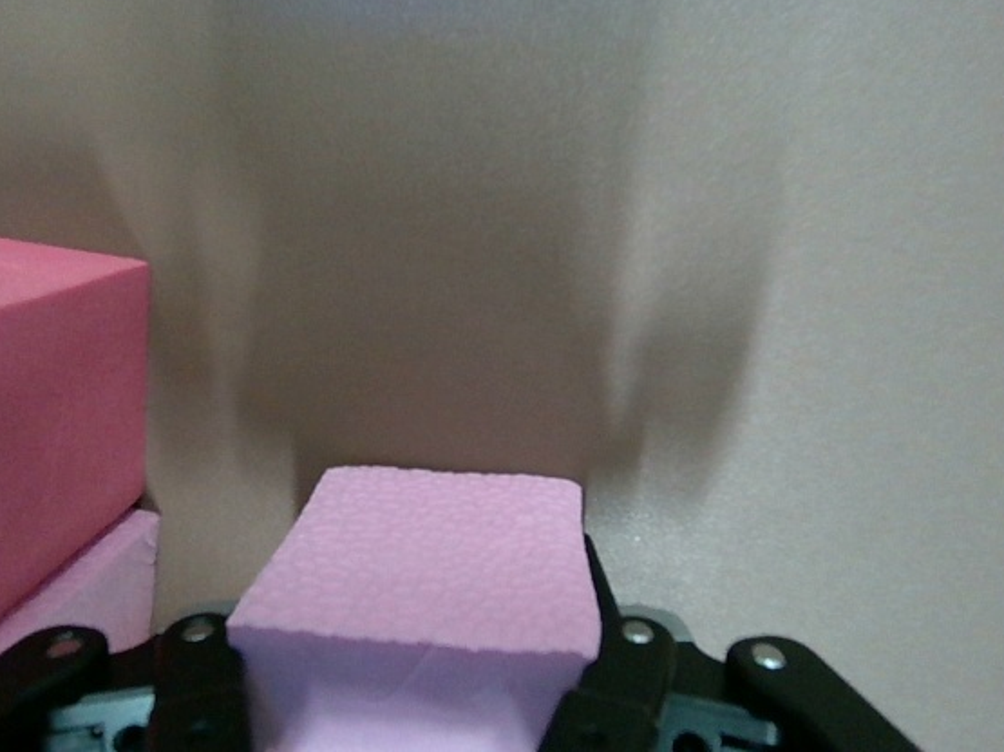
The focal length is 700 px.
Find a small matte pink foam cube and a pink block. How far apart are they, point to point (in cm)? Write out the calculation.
Small matte pink foam cube: at (24, 335), depth: about 12.0 cm
Pink block: at (418, 617), depth: about 10.8 cm
Difference in the image plane: about 8.2 cm
Depth difference = 12.0 - 10.8 = 1.2 cm
Distance = sqrt(difference in the image plane^2 + depth difference^2) = sqrt(8.2^2 + 1.2^2) = 8.3 cm
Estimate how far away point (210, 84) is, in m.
0.146
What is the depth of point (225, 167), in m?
0.149
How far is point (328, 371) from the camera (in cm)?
15.7
